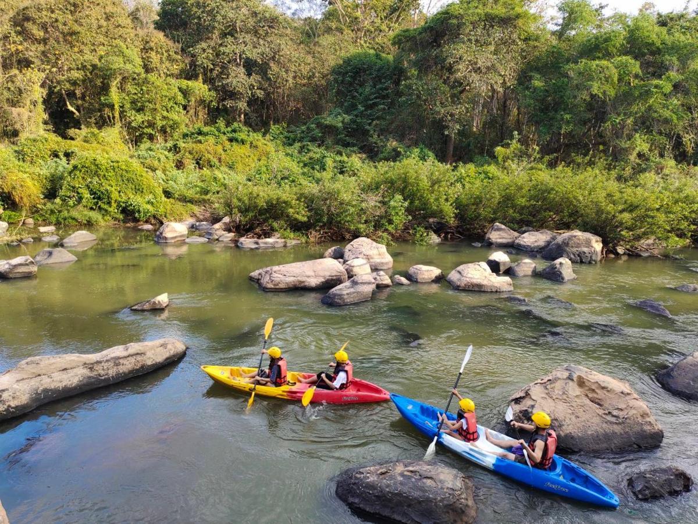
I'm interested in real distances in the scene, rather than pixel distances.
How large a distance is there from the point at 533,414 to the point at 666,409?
9.82ft

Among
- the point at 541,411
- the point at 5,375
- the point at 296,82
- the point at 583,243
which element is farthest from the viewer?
the point at 296,82

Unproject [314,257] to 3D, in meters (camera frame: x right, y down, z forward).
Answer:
(-1.26, -0.16, 18.12)

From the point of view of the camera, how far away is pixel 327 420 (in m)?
7.62

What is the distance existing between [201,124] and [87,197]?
1213cm

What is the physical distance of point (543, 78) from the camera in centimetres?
2789

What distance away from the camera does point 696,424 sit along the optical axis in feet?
24.3

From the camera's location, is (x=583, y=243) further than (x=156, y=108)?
No

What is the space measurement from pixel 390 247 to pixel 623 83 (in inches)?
613

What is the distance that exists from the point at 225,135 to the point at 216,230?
11.9 metres

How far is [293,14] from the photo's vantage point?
4244cm

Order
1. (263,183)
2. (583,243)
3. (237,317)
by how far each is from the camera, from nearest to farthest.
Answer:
(237,317) < (583,243) < (263,183)

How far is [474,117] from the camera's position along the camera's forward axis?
30.3m

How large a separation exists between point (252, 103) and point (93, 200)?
16232 mm

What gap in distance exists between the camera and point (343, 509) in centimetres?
574

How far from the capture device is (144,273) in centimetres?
1559

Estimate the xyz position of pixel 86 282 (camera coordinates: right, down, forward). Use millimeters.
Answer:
(-7724, 609, 14422)

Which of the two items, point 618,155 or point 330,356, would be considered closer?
point 330,356

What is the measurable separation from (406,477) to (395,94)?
3117 cm

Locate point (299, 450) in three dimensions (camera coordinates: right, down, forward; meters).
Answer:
(-0.69, 2.63, 6.83)

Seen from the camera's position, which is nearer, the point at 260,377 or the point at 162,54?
the point at 260,377

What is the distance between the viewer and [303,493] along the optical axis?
600 cm

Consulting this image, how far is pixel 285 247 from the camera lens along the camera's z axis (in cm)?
2014
